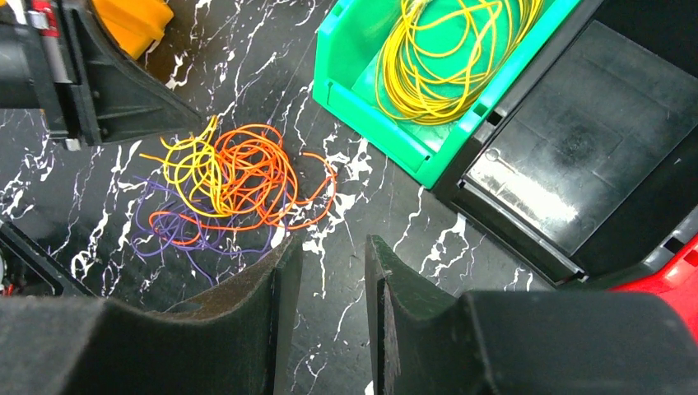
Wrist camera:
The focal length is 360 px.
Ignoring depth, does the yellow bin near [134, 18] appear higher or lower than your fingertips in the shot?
The yellow bin near [134, 18] is higher in the shot.

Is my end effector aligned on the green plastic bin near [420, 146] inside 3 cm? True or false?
false

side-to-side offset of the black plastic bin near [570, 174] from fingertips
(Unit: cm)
It's 17.3 cm right.

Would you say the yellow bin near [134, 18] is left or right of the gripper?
Pretty sure it's left.

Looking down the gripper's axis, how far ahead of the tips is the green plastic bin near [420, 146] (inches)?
Estimated 4.3 in.

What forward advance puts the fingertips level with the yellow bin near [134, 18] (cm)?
Approximately 26.1 cm.

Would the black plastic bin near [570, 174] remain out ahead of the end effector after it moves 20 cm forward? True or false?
false

